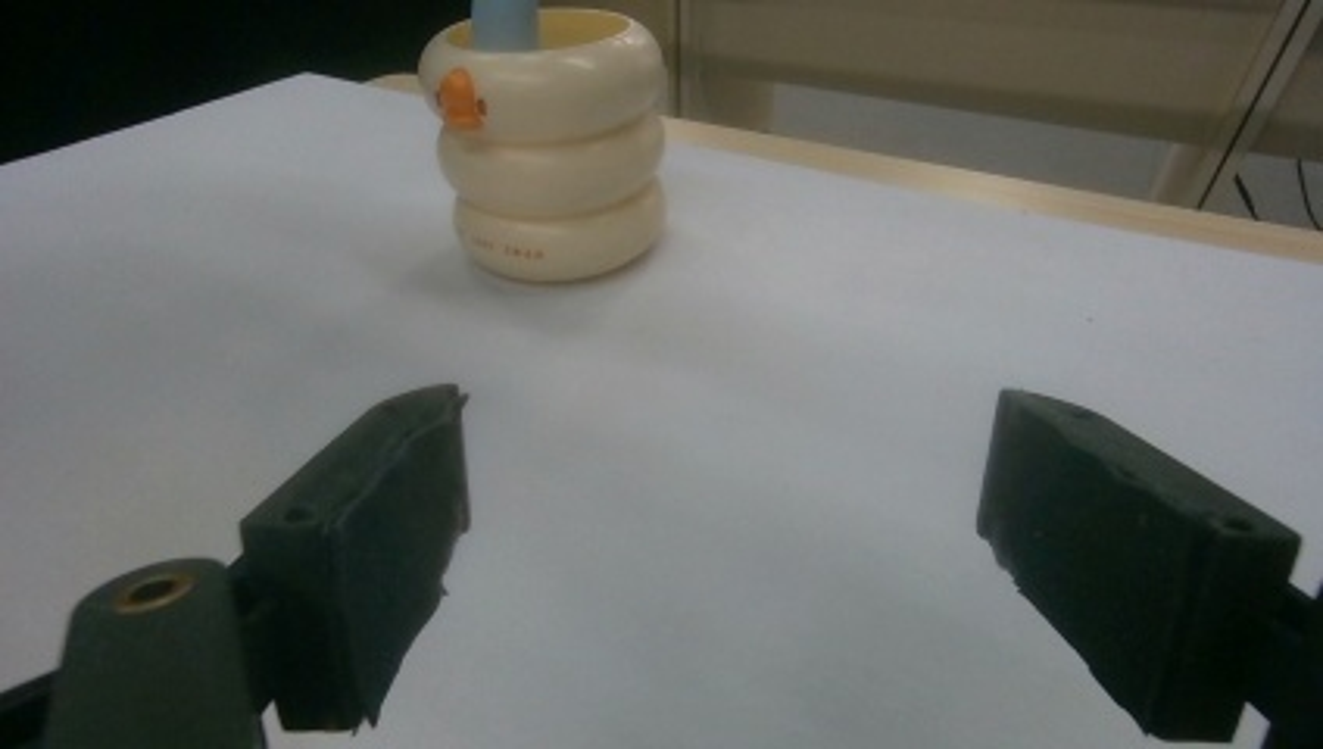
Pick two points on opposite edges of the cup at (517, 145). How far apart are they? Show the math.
Real span ≈ 9.7 cm
Edge pixels: (438, 145), (663, 145)
Span in the image = 663 − 438 = 225 px
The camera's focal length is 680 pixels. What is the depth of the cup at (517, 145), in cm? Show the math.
Distance from the camera = focal length × real span ÷ span in the image = 680 × 9.7 ÷ 225 = 29.3 cm
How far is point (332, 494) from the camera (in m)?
0.067
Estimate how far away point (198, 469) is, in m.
0.229
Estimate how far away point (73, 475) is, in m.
0.227
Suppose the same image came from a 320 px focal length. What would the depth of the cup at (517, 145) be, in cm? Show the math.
Distance from the camera = focal length × real span ÷ span in the image = 320 × 9.7 ÷ 225 = 13.8 cm
